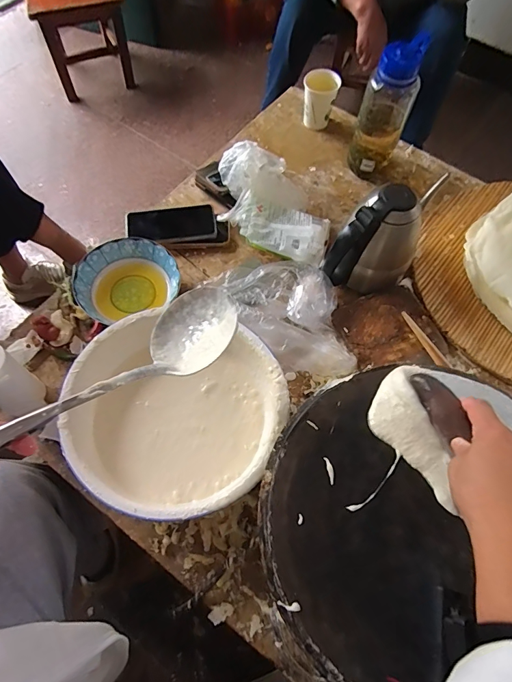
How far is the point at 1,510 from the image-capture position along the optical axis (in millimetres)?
431

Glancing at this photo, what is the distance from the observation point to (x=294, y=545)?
1.274ft

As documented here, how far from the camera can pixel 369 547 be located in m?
0.38

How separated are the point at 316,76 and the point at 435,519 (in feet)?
2.75

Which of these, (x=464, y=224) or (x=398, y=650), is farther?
(x=464, y=224)

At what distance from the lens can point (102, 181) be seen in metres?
1.45

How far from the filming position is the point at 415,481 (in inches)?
16.35

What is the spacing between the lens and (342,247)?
0.63 metres

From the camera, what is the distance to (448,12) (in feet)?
3.83

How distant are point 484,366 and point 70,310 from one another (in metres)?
0.70

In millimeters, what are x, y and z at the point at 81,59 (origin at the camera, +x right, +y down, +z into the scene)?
(-663, -1042, 1629)

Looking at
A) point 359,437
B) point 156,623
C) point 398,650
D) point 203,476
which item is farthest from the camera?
point 156,623

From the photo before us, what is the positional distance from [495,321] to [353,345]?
0.836 ft

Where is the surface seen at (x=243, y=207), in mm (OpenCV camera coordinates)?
(-24, -230, 745)

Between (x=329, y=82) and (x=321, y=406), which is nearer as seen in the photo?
(x=321, y=406)

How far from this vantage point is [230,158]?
747 mm

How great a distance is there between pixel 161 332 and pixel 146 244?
29.1 cm

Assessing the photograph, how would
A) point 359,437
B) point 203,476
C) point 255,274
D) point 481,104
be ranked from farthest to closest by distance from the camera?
point 481,104, point 255,274, point 203,476, point 359,437

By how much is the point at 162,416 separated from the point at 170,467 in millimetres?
75

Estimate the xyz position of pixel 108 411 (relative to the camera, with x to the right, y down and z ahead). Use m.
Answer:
(-0.215, 0.107, 0.557)

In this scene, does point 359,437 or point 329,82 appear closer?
point 359,437

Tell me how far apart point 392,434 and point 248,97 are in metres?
1.58

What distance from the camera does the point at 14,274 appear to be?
1148 millimetres
